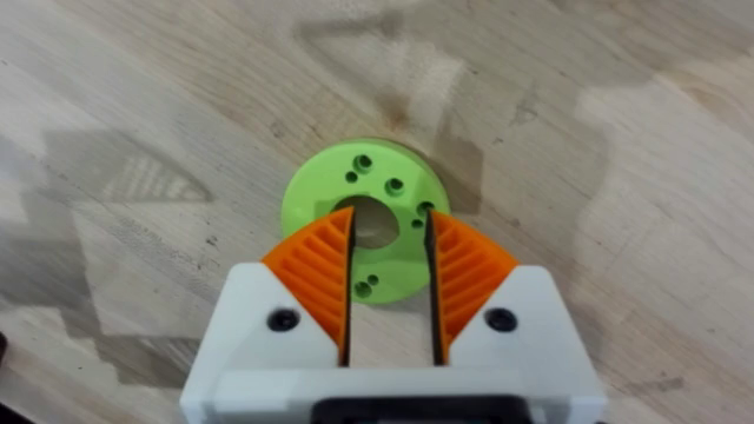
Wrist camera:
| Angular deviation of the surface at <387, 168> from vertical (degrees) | 87 |
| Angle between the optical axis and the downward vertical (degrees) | 22 |
